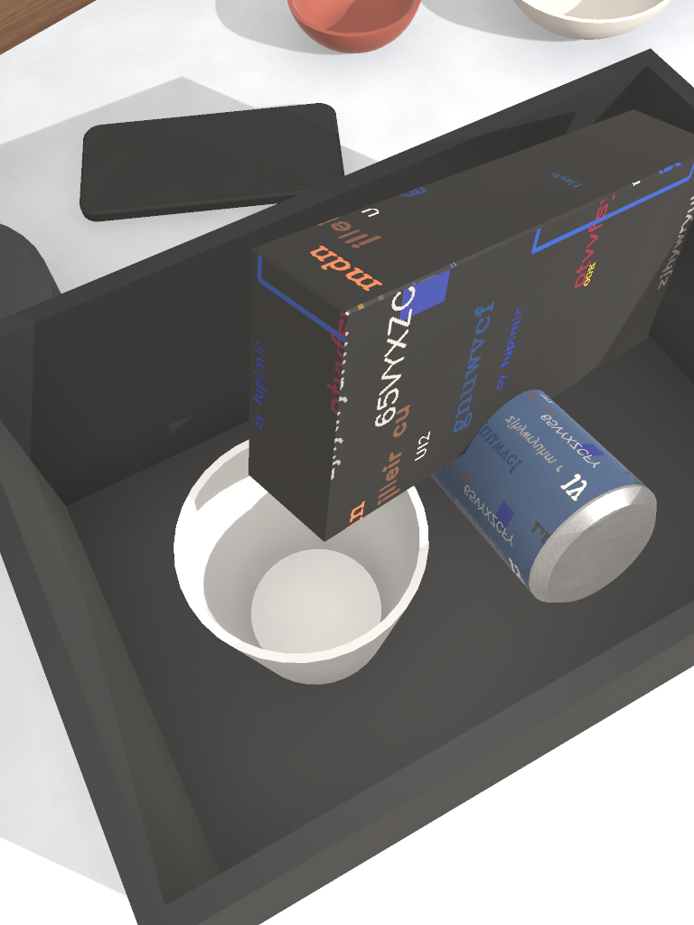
Of the cup @ (295, 574) and the phone @ (208, 161), the more distant from the viewpoint is the phone.
For the bowl @ (353, 22) versus the box @ (454, 310), the deeper object is the bowl.
Along the camera's viewing axis, point (480, 555) is 374 mm out.
